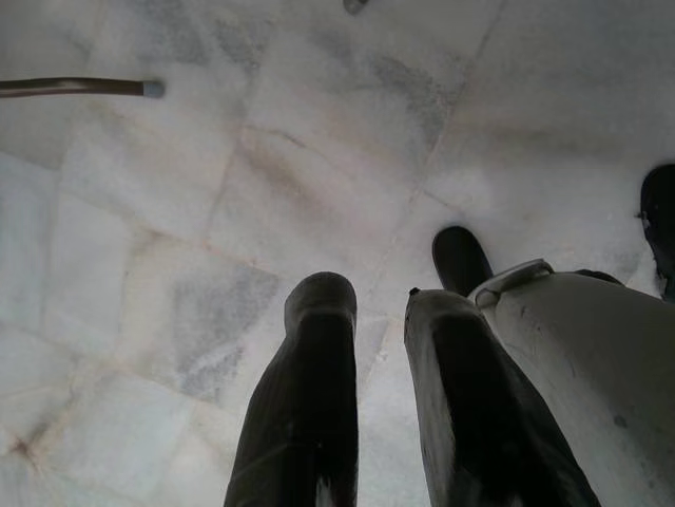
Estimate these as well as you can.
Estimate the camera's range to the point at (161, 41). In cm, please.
approx. 67 centimetres

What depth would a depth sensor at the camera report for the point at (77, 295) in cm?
approx. 75 centimetres

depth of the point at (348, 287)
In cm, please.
approx. 10 centimetres

